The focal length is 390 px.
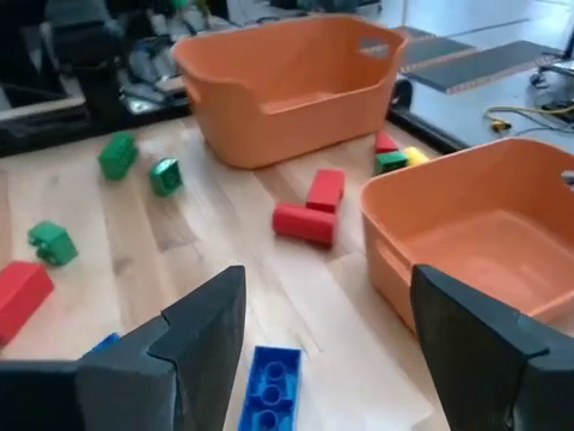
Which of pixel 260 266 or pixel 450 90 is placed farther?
pixel 450 90

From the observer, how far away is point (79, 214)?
42.6cm

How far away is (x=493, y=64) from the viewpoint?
3301 millimetres

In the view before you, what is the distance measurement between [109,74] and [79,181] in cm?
16.7

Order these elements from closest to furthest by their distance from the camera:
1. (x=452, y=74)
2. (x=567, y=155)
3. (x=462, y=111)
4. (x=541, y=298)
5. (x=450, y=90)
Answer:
(x=541, y=298) < (x=567, y=155) < (x=462, y=111) < (x=450, y=90) < (x=452, y=74)

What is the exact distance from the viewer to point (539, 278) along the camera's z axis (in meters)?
0.33

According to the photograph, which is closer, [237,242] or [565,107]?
[237,242]

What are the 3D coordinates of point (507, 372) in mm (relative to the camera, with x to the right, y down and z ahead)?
(37, 26, 64)

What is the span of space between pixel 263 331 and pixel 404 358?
0.351 feet

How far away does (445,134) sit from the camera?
0.50m

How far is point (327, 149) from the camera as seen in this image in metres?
0.51

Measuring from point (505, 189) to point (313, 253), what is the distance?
200 mm

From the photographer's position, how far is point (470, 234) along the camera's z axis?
37.3cm

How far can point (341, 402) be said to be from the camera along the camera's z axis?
256 mm

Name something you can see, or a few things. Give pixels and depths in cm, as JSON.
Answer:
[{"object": "blue block", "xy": [268, 386], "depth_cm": 24.4}]

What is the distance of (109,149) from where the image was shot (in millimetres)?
479

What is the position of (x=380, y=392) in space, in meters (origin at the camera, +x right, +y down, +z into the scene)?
(0.064, 0.120, 0.261)

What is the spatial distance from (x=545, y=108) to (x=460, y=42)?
1.46 meters
